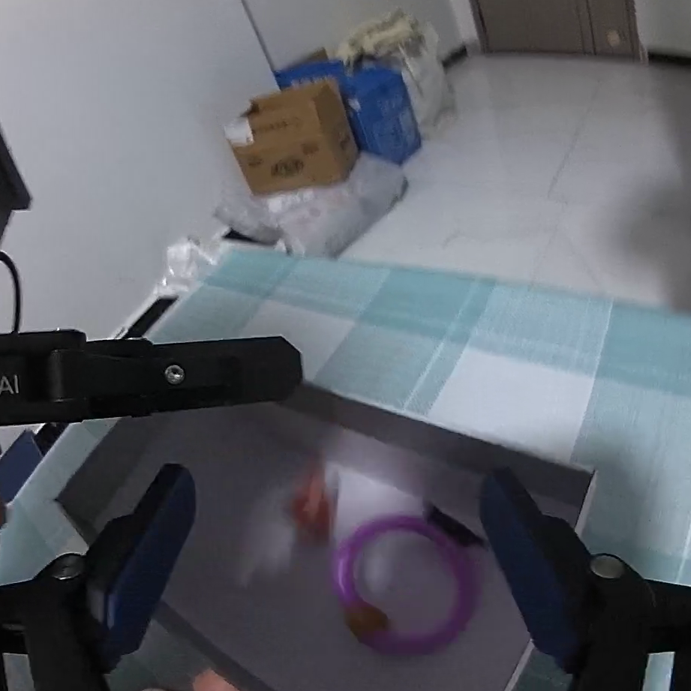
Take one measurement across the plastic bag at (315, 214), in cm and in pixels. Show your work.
Real span ≈ 42.5 cm
Edges: (245, 235), (405, 188)
Span in pixels = √((405 − 245)² + (235 − 188)²) = 167 px
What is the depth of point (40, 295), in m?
0.839
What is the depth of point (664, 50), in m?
1.404
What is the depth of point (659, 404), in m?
0.172
